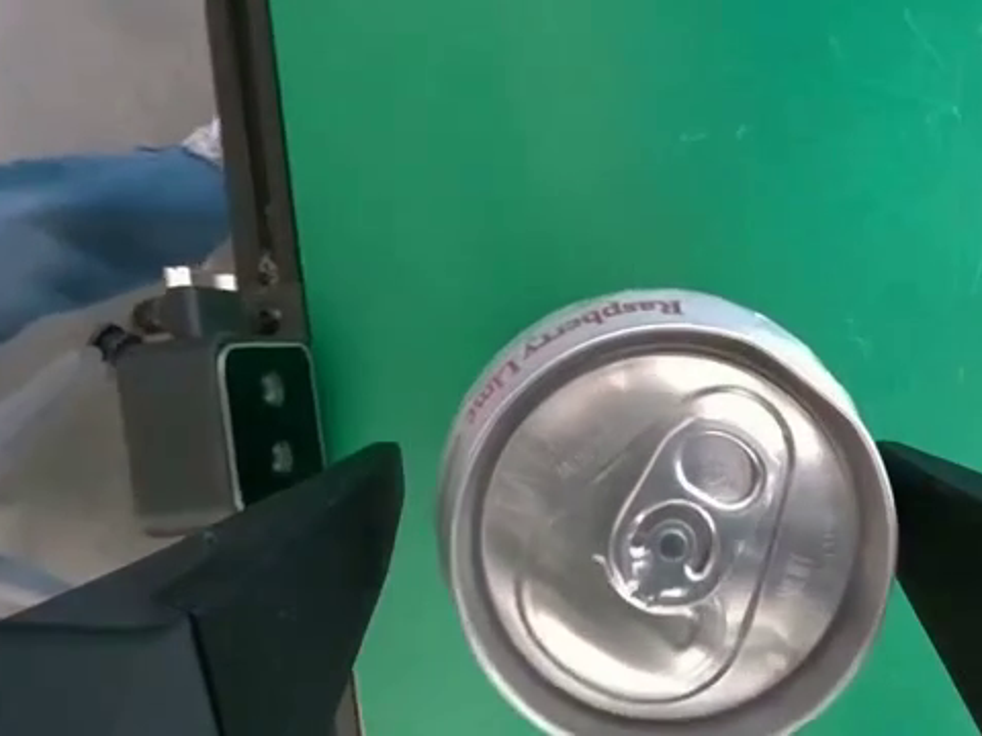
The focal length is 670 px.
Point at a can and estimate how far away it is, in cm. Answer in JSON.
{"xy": [665, 524], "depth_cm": 7.8}
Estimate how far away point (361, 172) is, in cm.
19.5
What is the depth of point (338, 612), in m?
0.085
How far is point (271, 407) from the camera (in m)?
0.169
